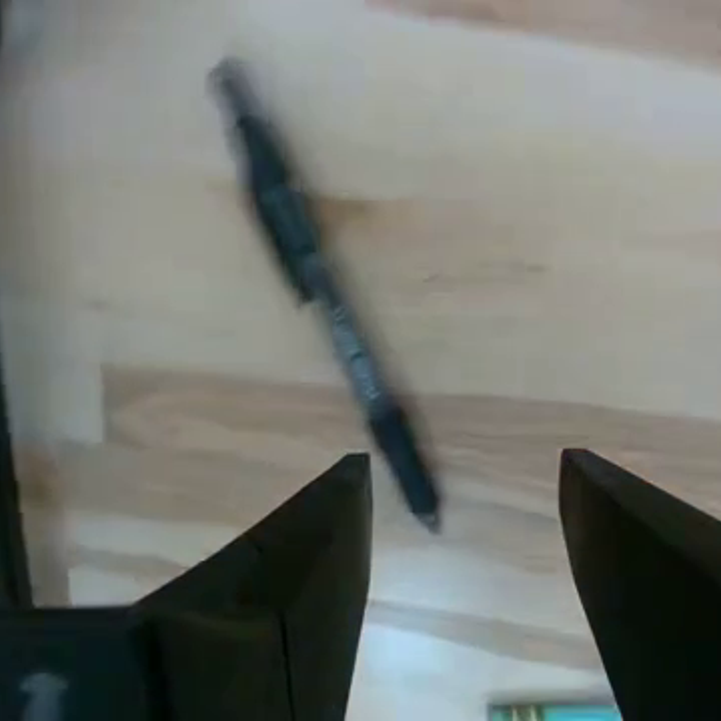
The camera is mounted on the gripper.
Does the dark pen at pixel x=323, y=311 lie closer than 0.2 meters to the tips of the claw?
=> Yes
